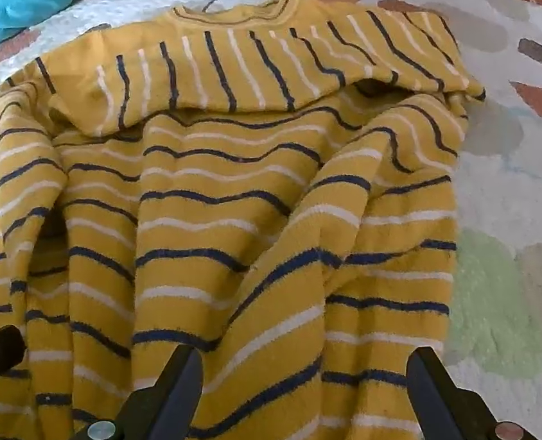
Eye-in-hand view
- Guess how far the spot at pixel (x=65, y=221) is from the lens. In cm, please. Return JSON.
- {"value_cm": 20.5}
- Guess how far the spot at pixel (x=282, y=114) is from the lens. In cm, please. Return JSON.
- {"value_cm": 27.8}
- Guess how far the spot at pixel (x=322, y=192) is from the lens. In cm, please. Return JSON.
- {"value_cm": 17.8}
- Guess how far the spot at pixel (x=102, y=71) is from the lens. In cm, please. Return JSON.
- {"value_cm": 31.8}
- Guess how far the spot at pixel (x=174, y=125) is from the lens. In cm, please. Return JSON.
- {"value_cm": 26.0}
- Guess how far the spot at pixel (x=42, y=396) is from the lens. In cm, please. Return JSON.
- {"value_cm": 13.7}
